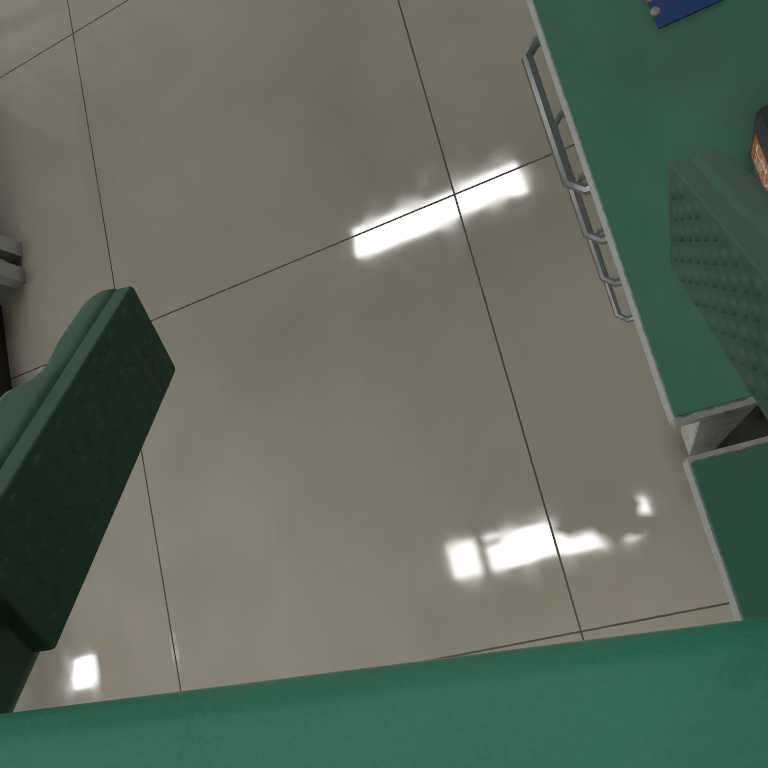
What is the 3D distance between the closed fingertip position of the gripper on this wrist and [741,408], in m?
0.362

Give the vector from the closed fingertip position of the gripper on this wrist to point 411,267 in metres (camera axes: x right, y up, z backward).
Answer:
(0.050, 0.202, -1.243)

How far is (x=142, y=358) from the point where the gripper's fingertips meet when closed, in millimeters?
54

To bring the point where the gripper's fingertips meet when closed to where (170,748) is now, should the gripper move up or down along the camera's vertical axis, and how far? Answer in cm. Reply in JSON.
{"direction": "down", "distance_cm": 4.6}

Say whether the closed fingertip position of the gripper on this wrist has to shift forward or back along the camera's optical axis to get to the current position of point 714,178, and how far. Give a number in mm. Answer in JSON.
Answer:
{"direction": "back", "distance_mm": 26}

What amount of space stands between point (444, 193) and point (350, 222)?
199 millimetres

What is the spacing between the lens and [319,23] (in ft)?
5.053

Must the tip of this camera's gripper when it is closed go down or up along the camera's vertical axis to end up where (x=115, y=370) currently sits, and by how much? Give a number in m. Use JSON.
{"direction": "down", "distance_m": 0.019}

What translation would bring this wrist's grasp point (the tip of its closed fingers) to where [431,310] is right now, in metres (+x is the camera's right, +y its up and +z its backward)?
(0.087, 0.117, -1.216)

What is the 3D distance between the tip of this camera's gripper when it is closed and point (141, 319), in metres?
0.053

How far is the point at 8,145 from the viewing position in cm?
185.8

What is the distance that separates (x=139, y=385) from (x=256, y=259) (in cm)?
142.4

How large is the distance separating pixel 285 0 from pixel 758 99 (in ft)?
4.579

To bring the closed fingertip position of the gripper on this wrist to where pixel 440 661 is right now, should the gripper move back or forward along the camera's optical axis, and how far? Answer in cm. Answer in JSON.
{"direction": "back", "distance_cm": 9.5}

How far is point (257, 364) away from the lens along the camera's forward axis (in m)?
1.490

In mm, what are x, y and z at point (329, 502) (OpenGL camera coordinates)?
(-105, -227, -1390)

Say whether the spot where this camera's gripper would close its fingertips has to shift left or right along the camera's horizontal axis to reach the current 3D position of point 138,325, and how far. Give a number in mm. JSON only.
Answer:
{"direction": "left", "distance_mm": 52}

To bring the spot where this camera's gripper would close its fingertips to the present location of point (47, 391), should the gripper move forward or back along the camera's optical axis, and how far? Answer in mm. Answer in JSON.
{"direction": "back", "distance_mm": 25}

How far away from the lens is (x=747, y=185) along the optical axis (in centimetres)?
11.5

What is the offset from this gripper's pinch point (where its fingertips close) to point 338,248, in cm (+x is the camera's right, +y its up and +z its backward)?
(-9.4, 25.0, -130.8)
